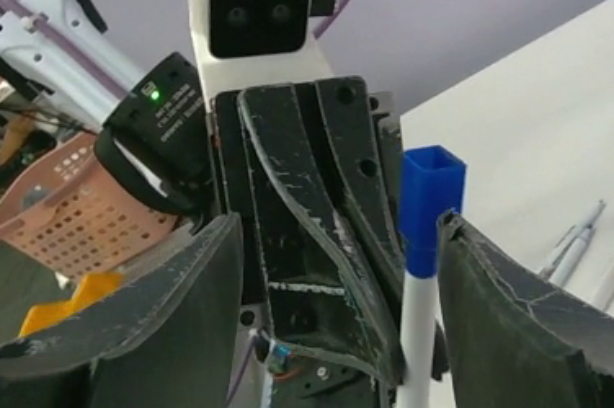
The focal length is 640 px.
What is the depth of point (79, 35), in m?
0.42
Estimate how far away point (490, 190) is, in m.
0.62
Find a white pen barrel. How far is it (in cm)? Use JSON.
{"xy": [418, 291], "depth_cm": 16.5}
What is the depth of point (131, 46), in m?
0.82
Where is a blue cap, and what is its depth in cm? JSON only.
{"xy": [433, 173], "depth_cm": 14.8}
